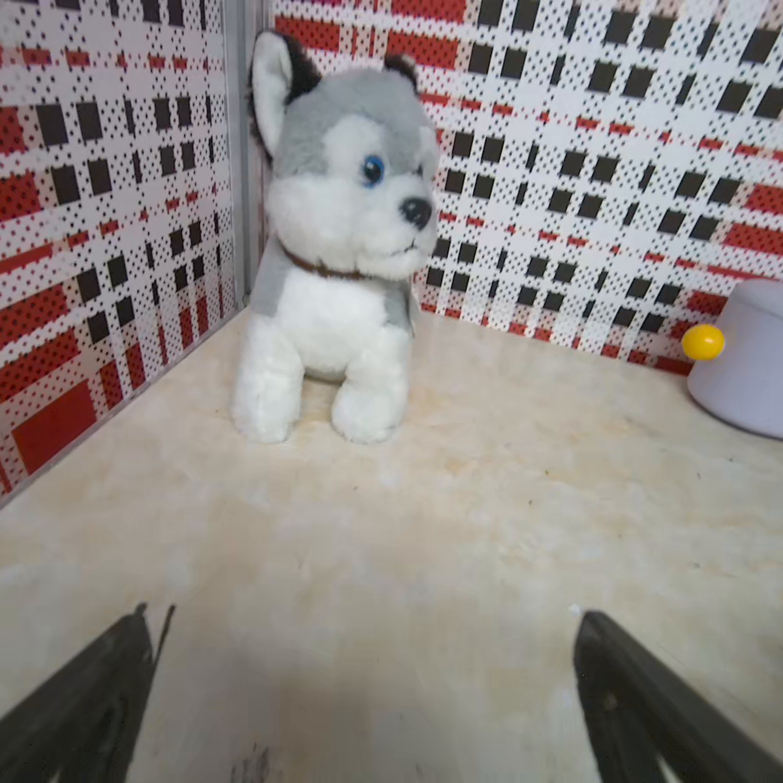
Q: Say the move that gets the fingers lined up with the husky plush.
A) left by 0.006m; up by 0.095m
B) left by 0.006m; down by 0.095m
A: A)
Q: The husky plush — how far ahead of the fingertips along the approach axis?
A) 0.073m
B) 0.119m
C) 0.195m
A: C)
